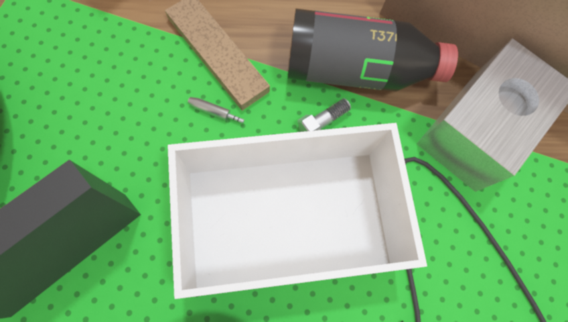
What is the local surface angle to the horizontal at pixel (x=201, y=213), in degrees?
0°

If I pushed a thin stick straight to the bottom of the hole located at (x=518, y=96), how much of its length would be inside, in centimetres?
1.3 centimeters

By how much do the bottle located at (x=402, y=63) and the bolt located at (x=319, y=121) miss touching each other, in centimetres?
1.0 centimeters

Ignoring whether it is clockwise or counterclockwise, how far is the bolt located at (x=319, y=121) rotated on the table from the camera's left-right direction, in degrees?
35°

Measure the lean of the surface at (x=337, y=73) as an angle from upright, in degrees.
17°

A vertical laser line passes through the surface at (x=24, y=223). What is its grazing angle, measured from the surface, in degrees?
90°

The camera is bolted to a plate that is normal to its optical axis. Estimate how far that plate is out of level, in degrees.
17°

